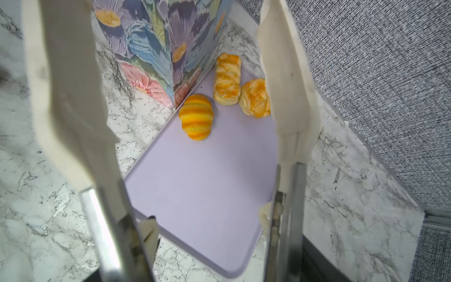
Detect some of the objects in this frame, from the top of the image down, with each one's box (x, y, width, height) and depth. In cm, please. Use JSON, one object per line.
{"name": "floral box", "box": [93, 0, 139, 108], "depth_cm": 19.4}
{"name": "rectangular toy bread", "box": [214, 53, 27, 53], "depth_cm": 33.2}
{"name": "purple tray", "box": [125, 70, 152, 209], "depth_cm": 30.7}
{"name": "yellow striped bread", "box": [179, 94, 35, 47], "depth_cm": 29.6}

